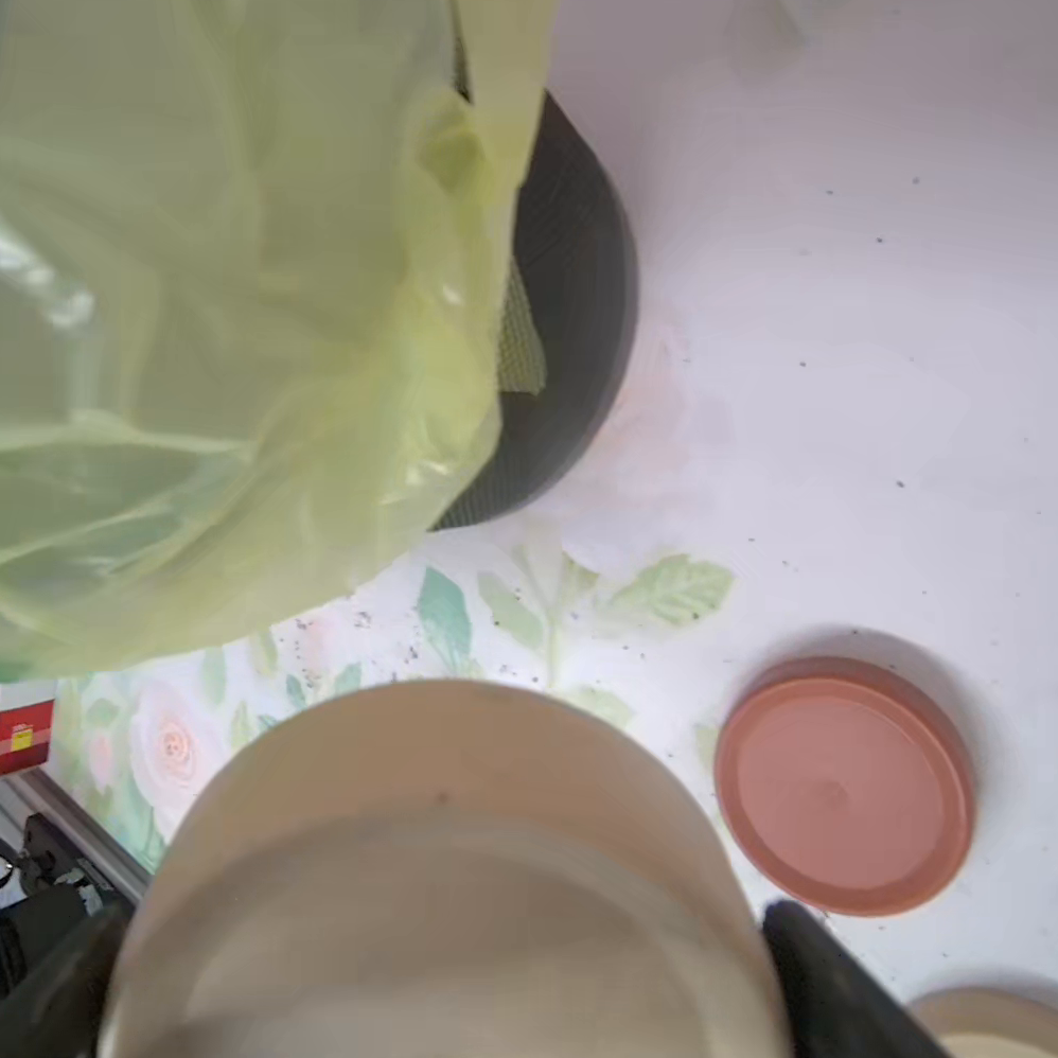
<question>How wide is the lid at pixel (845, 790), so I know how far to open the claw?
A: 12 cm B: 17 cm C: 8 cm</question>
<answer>C: 8 cm</answer>
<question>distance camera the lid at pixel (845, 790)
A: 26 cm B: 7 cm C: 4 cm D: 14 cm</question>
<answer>A: 26 cm</answer>
